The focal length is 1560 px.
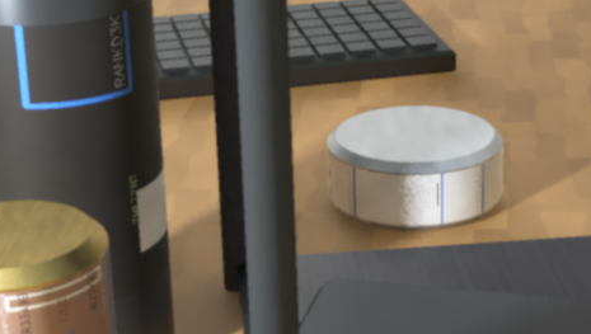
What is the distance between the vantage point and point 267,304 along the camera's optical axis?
14.28 inches

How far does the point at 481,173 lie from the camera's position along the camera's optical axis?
733 mm

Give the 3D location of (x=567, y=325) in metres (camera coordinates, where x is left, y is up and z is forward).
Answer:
(-0.104, -0.060, 0.599)

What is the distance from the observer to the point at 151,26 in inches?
22.89

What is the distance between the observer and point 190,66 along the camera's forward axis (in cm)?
93.4

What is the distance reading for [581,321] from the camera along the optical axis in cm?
60.1

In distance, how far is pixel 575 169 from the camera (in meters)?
0.801

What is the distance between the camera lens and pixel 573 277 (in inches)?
25.82

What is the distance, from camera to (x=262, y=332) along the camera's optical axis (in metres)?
0.366

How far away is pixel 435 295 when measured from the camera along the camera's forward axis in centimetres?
62.6
